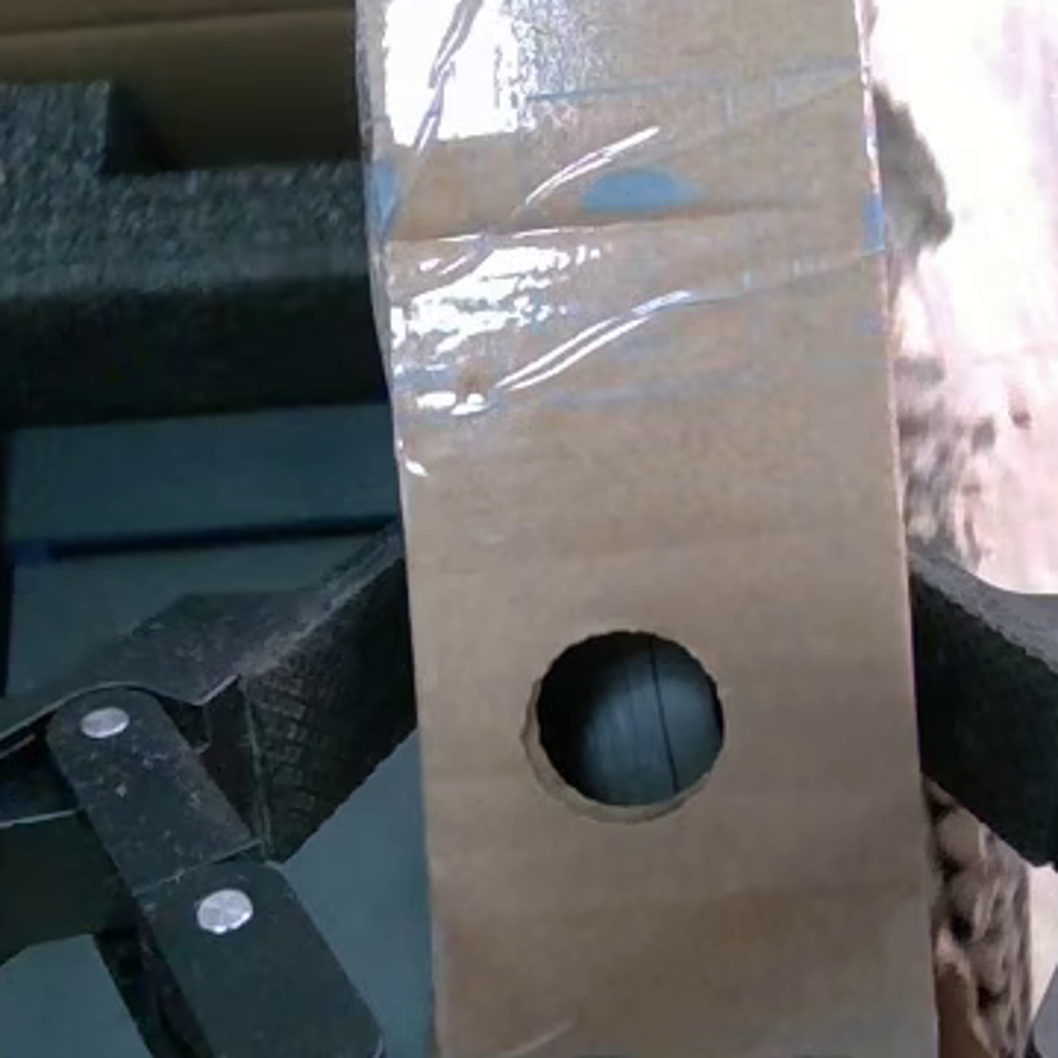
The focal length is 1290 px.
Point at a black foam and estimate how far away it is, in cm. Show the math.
Pixel: (74, 292)
Endpoints: (0, 90), (98, 420)
Span in the image = sqrt((98 - 0)^2 + (420 - 90)^2) = 344 px
Actual span: about 10.3 cm
Distance from the camera = focal length * actual span / span in the image = 1290 * 10.3 / 344 = 38.6 cm
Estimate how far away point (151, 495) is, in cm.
41.9
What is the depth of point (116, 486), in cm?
41.9
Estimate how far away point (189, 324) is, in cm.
36.4
